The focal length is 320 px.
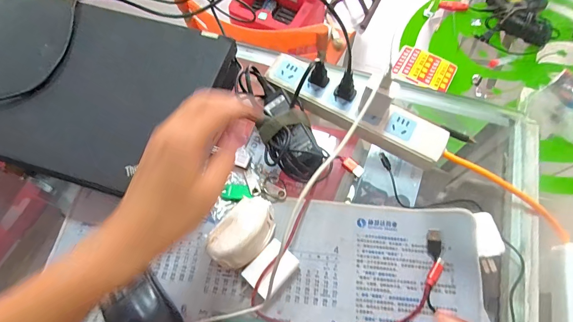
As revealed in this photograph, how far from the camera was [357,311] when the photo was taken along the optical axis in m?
0.34

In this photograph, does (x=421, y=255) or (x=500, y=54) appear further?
(x=500, y=54)

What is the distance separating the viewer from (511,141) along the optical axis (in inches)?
17.17

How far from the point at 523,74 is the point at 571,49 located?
18.0cm

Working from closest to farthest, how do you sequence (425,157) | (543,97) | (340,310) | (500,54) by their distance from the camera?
(340,310) → (425,157) → (543,97) → (500,54)

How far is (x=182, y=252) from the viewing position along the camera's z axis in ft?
1.19

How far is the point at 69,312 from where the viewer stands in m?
0.19

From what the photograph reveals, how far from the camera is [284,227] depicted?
0.38m

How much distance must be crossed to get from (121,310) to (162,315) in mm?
38

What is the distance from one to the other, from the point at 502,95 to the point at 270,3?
2.036ft

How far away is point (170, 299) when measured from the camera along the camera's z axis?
34.3 cm

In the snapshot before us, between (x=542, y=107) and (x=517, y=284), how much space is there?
54.1 cm

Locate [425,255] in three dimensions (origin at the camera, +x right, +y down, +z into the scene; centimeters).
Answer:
(15.9, 10.8, 36.1)

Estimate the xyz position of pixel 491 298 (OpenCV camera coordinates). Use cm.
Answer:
(24.2, 16.2, 37.4)

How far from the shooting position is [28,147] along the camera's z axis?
40.9 cm

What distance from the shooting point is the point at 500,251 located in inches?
13.40

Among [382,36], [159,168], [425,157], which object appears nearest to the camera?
[159,168]

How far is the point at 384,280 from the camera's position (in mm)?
350

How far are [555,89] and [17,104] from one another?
3.320 feet

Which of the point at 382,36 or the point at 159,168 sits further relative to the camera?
the point at 382,36

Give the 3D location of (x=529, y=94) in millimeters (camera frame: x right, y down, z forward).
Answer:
(531, -146, 691)

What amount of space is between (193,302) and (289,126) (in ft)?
0.74
